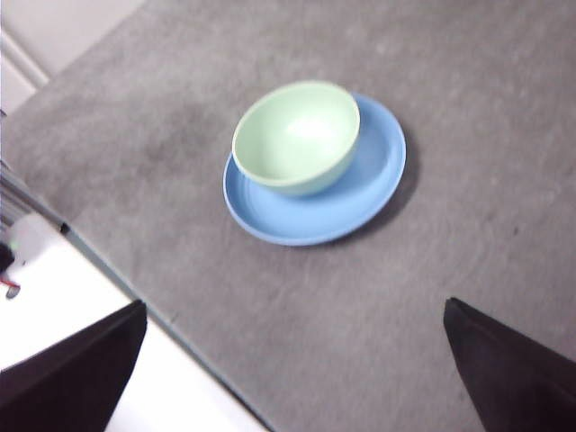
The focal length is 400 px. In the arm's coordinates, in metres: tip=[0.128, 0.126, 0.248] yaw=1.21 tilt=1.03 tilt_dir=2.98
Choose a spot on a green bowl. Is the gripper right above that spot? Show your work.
Green bowl: pixel (294, 137)
Where the gripper would land: (391, 431)
Offset right in the picture ≈ -0.066 m
Offset up in the picture ≈ 0.300 m
Picture right, in the arm's axes = (cos(yaw), sin(yaw)) = (cos(1.21), sin(1.21)) = (0.353, 0.936)
Picture up, in the arm's axes = (-sin(yaw), cos(yaw)) = (-0.936, 0.353)
Move = offset right * picture right + offset up * picture up = -0.066 * (0.353, 0.936) + 0.300 * (-0.936, 0.353) = (-0.304, 0.044) m
Target = tip + move = (0.128, 0.126) + (-0.304, 0.044) = (-0.176, 0.170) m
Distance to move = sqrt((-0.304)^2 + 0.044^2) = 0.307 m
Lined up (within 0.02 m)? 0.307 >= 0.02, so no
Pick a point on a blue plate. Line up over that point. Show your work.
Blue plate: pixel (292, 220)
Where the gripper would land: (391, 431)
Offset right in the picture ≈ -0.072 m
Offset up in the picture ≈ 0.195 m
Picture right, in the arm's axes = (cos(yaw), sin(yaw)) = (cos(1.21), sin(1.21)) = (0.353, 0.936)
Picture up, in the arm's axes = (-sin(yaw), cos(yaw)) = (-0.936, 0.353)
Move = offset right * picture right + offset up * picture up = -0.072 * (0.353, 0.936) + 0.195 * (-0.936, 0.353) = (-0.208, 0.001) m
Target = tip + move = (0.128, 0.126) + (-0.208, 0.001) = (-0.080, 0.127) m
Distance to move = sqrt((-0.208)^2 + 0.001^2) = 0.208 m
Lined up before the move (within 0.02 m)? 0.208 >= 0.02, so no
